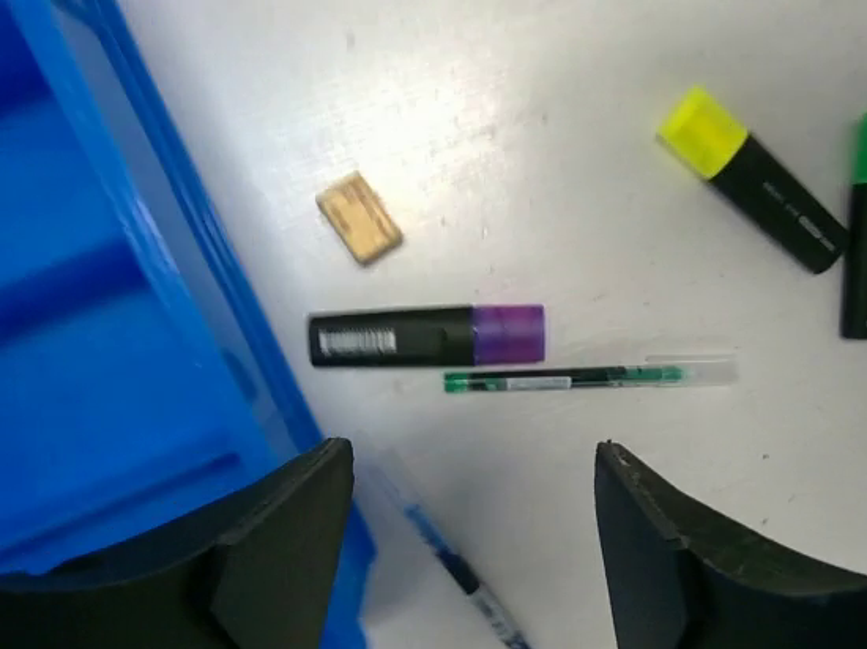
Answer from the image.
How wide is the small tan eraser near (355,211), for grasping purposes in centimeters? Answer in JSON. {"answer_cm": 2.1}
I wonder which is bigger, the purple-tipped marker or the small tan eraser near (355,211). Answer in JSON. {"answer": "purple-tipped marker"}
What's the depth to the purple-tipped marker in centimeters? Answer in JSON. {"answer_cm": 27.5}
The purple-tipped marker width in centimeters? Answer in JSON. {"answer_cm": 2.5}
